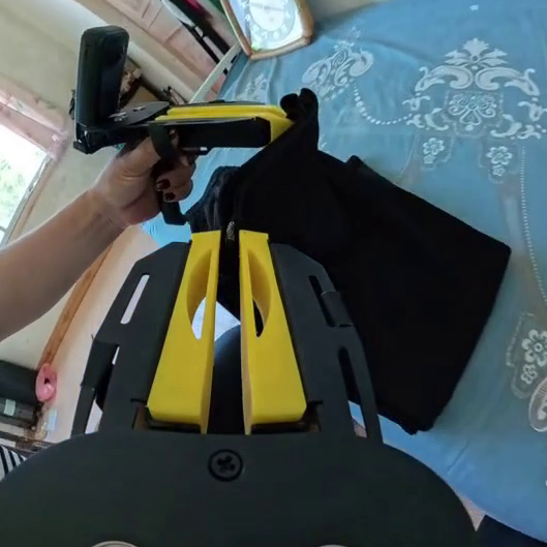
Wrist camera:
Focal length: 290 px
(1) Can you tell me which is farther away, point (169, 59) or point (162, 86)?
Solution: point (162, 86)
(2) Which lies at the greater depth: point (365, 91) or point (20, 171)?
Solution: point (20, 171)
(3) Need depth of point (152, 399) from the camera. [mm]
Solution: 62 millimeters
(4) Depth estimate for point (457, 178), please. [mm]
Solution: 485 millimeters
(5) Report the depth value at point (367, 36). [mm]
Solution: 785 millimeters
